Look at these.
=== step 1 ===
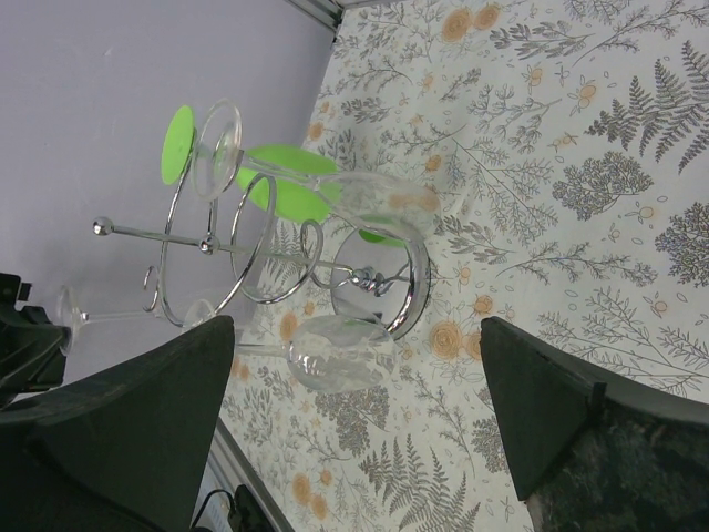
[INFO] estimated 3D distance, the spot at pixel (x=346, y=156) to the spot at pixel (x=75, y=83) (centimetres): 36
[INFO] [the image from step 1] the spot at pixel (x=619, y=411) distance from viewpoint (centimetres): 7
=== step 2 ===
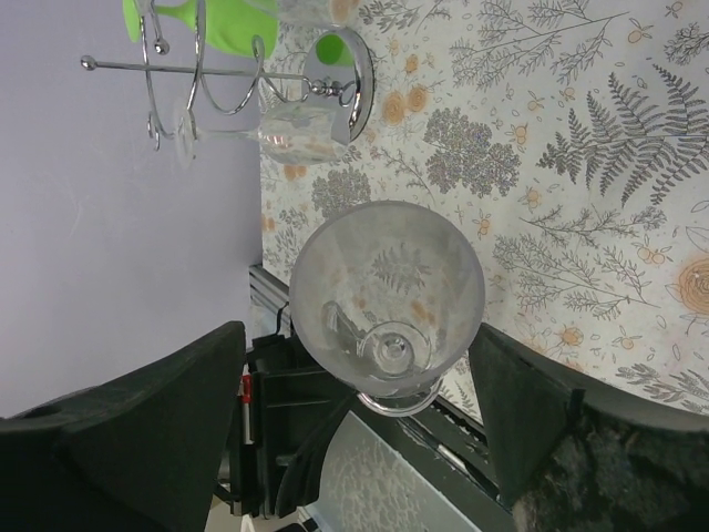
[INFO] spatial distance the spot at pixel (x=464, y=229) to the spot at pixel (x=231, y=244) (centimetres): 61
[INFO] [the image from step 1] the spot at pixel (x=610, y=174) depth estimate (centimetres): 35
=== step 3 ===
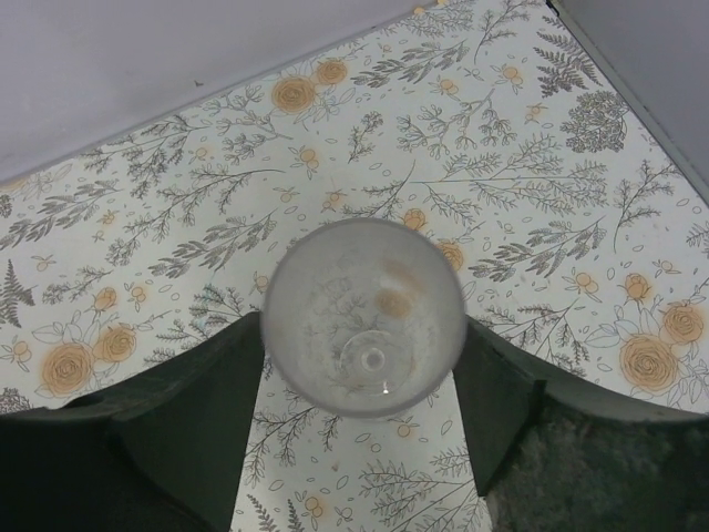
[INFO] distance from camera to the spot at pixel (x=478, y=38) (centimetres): 40
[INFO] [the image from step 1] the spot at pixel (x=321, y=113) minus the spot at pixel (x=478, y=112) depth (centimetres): 21
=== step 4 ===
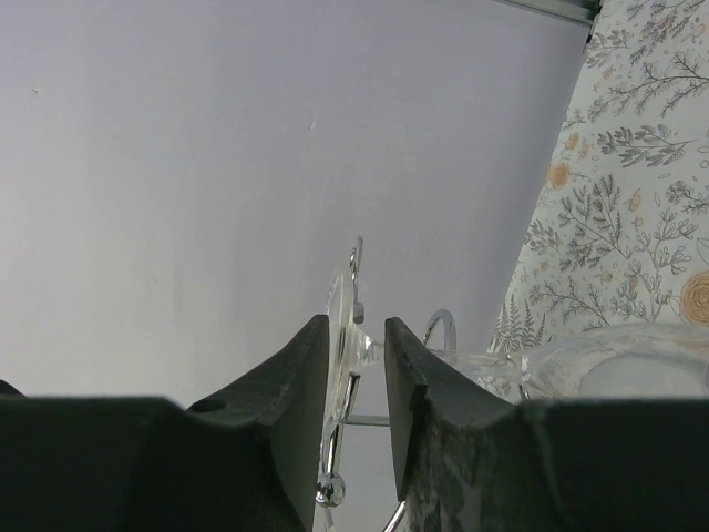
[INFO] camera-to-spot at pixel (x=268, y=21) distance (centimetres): 48
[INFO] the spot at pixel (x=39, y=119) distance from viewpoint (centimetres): 49
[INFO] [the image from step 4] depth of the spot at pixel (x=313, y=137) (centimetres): 53
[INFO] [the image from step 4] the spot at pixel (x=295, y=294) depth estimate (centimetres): 60
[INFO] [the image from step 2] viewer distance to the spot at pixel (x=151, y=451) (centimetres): 8
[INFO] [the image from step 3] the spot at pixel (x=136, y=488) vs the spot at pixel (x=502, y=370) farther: spot at pixel (x=502, y=370)
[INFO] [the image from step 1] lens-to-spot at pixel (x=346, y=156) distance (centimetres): 61
